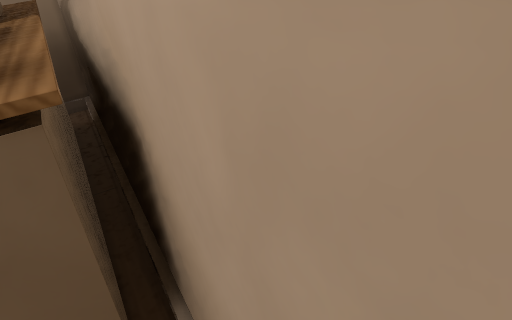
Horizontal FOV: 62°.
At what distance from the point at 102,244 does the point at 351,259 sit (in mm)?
1393

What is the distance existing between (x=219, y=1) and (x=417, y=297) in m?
0.21

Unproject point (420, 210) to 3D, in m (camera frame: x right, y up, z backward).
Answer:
(0.064, -0.020, -0.166)

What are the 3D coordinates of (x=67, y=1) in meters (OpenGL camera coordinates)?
(-0.836, 0.703, -1.873)

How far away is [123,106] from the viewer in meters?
1.10

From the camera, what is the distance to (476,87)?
0.12 m

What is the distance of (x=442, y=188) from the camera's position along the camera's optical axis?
0.15 meters

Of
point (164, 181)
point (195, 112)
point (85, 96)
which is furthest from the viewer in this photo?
point (85, 96)

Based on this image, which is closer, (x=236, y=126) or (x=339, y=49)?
(x=339, y=49)

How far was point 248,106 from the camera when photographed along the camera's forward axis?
0.973ft

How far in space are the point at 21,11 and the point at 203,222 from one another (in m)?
2.05

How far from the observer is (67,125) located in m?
2.09

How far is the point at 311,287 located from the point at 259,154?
0.10 meters

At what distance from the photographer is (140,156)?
1118mm

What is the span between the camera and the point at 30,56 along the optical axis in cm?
110.9

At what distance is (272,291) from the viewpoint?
0.39 metres

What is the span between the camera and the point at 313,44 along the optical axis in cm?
19.7

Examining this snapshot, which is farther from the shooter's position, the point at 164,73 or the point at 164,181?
the point at 164,181

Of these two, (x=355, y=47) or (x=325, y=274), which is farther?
(x=325, y=274)

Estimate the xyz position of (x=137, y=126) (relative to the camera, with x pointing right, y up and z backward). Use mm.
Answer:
(-269, 76, -958)

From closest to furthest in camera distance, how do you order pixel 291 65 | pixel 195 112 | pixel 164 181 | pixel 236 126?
pixel 291 65 < pixel 236 126 < pixel 195 112 < pixel 164 181

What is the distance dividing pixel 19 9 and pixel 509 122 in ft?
8.50
